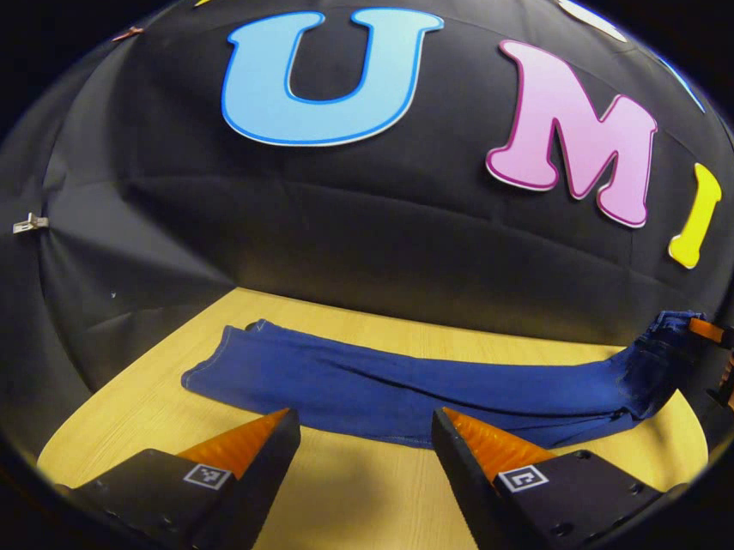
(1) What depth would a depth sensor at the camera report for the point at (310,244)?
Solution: 45.8 centimeters
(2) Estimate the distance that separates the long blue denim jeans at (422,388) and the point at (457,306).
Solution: 20.0 centimeters
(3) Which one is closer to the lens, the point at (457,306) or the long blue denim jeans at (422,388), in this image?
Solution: the long blue denim jeans at (422,388)
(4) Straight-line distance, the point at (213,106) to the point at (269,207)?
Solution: 23.5 centimeters
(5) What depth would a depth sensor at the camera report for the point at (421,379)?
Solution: 39.0 centimeters
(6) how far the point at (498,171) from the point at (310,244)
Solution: 32.5 centimeters
